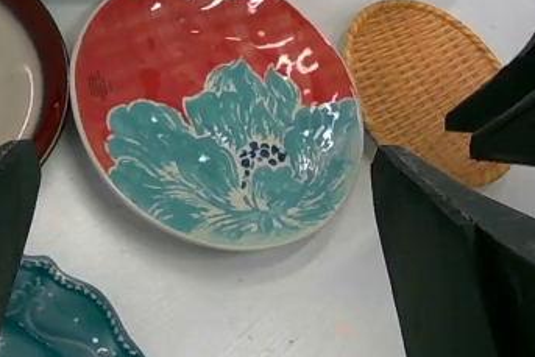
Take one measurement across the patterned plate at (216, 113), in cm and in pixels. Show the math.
True size ≈ 21.3 cm
Edge pixels: (78, 41), (353, 178)
Size in the image = √((353 − 78)² + (178 − 41)²) = 307 px
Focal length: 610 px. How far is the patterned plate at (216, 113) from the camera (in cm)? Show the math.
Distance = focal length × true size / size in the image = 610 × 21.3 / 307 = 42.3 cm
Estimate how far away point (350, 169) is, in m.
0.439
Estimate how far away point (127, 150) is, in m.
0.392
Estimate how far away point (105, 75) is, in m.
0.410
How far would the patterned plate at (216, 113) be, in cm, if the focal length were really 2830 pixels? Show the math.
Distance = focal length × true size / size in the image = 2830 × 21.3 / 307 = 196.3 cm
